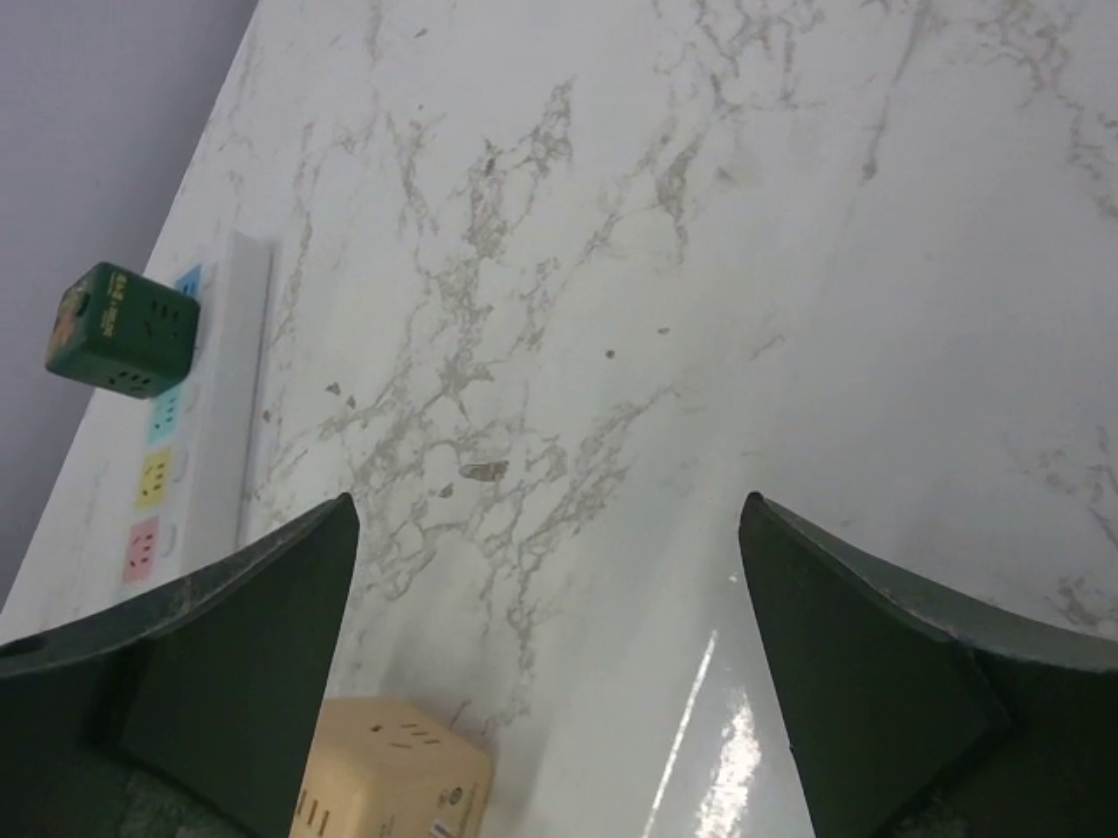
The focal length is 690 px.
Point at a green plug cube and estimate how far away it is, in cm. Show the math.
Location: (126, 330)
Endpoints: (107, 388), (144, 277)
Span in pixels = √((144 − 107)² + (388 − 277)²) = 117 px
Actual span ≈ 6.9 cm
Distance = focal length × actual span / span in pixels = 690 × 6.9 / 117 = 40.7 cm
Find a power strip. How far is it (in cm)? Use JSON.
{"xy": [184, 524], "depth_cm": 35.7}
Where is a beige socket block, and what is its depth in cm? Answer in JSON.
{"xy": [390, 776], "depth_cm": 20.4}
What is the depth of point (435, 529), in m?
0.29
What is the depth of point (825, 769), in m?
0.10
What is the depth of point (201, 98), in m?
0.63
